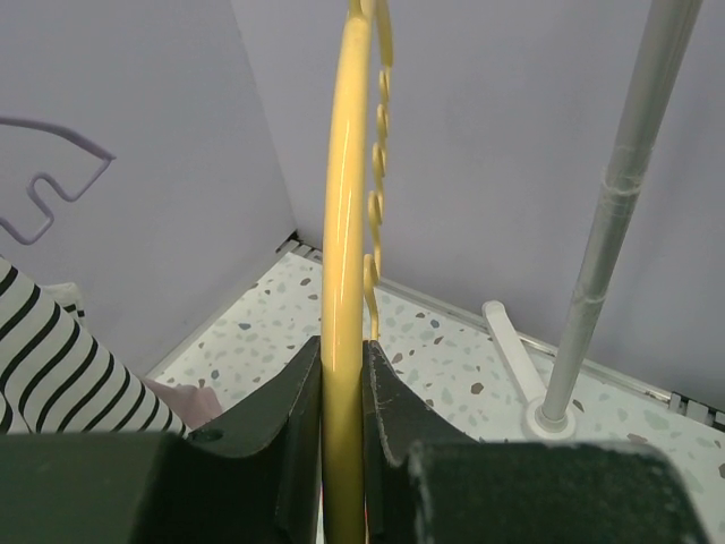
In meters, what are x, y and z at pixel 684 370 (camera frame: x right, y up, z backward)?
(0.395, -0.118, -0.547)

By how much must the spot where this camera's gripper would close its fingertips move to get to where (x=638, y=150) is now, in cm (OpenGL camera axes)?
(16.0, 9.5, -9.9)

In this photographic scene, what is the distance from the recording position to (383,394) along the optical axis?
94 mm

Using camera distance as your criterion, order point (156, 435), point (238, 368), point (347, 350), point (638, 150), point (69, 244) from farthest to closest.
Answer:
point (238, 368)
point (69, 244)
point (638, 150)
point (347, 350)
point (156, 435)

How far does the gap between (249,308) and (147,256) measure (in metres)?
0.178

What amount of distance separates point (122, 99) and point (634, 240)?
1.965ft

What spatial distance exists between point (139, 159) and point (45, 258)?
6.26 inches

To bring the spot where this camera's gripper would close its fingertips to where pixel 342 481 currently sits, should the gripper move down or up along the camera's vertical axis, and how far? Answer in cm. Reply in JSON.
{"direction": "down", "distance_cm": 2.4}

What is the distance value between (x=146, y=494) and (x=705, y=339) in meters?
0.624

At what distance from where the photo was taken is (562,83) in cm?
41.0

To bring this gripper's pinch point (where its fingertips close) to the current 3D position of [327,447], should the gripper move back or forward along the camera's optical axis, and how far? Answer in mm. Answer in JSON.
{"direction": "back", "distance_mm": 41}

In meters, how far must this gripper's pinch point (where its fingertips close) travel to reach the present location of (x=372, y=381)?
0.047

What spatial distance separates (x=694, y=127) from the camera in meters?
0.374

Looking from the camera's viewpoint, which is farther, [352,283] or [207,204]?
[207,204]

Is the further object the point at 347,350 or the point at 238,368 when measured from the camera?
the point at 238,368

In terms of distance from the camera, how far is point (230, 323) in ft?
2.298

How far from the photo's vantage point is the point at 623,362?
59.4 centimetres

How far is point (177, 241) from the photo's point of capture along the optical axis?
635mm

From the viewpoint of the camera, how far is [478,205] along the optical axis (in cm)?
56.3

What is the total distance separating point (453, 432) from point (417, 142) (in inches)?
20.37

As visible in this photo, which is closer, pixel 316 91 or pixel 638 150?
pixel 638 150

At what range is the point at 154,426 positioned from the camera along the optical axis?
359mm

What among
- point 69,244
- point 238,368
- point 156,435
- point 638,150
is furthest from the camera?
point 238,368

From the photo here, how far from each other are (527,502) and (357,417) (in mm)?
84

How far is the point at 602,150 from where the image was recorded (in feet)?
1.413

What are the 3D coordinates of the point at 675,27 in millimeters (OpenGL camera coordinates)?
(142, 115, -203)

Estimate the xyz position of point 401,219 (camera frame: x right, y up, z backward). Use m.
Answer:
(0.048, 0.084, -0.661)
